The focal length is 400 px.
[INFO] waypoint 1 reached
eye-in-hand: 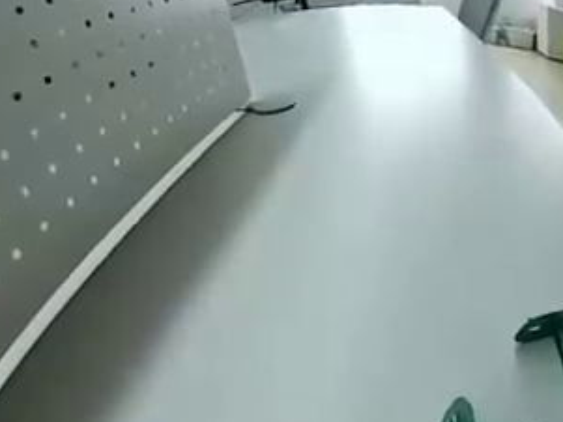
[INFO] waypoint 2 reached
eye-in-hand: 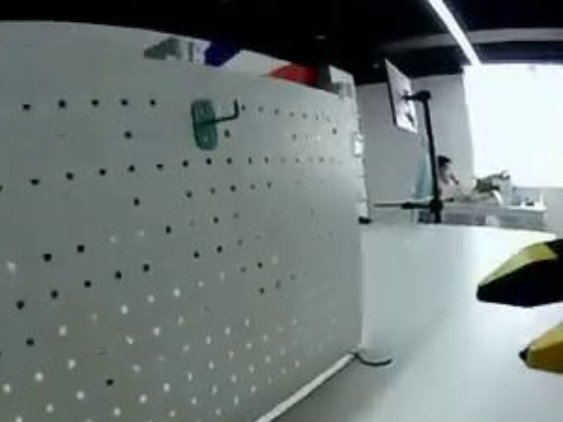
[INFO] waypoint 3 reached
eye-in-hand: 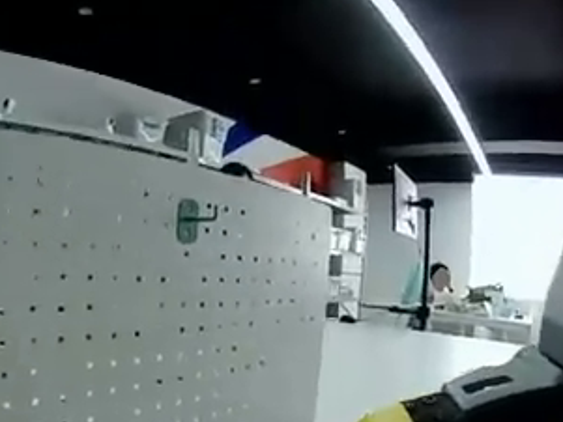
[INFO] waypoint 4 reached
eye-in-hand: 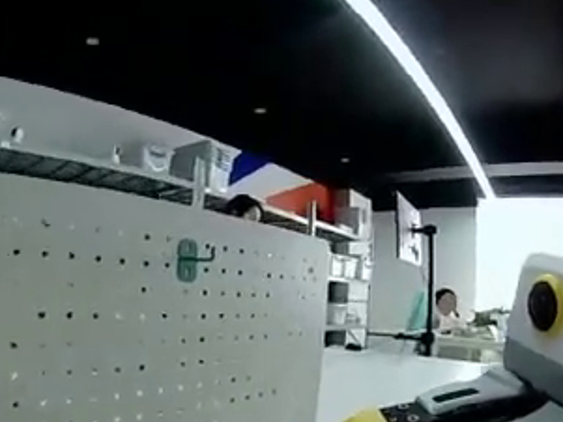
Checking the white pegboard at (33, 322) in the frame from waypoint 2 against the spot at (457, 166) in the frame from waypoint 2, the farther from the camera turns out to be the spot at (457, 166) in the frame from waypoint 2.
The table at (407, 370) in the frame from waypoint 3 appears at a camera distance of 1.07 metres.
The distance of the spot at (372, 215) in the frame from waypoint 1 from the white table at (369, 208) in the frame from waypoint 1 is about 0.01 metres.
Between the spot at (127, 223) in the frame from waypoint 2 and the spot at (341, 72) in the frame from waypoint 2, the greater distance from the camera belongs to the spot at (341, 72) in the frame from waypoint 2.
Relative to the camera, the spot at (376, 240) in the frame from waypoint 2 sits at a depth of 1.56 metres.
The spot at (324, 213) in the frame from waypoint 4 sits 5.23 metres from the camera.
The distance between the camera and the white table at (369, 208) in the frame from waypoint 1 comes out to 0.25 metres.
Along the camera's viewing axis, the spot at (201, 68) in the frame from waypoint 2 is 0.33 metres out.
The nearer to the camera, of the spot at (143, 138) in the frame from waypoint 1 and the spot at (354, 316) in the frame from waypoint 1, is the spot at (354, 316) in the frame from waypoint 1.
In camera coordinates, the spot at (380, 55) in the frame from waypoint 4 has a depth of 2.95 metres.
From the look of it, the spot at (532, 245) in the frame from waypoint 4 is 4.75 metres from the camera.
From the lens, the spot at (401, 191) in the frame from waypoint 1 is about 0.26 metres away.
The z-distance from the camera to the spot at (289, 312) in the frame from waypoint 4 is 0.52 metres.
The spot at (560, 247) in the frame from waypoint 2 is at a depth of 0.17 metres.
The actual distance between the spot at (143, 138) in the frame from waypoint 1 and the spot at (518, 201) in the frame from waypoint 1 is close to 0.28 metres.
